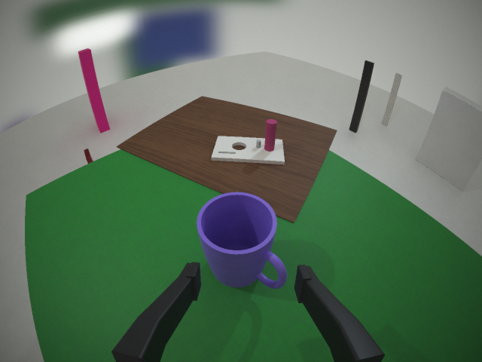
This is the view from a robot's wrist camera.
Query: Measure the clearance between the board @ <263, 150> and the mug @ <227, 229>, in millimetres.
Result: 202mm
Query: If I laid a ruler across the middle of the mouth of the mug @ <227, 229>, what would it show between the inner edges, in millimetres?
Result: 79mm
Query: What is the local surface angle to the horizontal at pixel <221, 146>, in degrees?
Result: 0 degrees
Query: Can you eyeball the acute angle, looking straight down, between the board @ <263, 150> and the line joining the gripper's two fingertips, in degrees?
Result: 3 degrees
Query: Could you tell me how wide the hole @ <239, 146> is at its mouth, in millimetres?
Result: 33mm
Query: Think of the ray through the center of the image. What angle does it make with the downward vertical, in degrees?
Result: 49 degrees
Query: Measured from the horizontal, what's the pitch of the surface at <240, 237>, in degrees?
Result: 82 degrees
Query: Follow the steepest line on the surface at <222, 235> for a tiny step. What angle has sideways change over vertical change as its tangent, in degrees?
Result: 6 degrees
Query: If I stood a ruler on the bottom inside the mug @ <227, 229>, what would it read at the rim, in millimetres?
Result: 99mm
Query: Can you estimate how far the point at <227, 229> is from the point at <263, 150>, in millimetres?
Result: 253mm
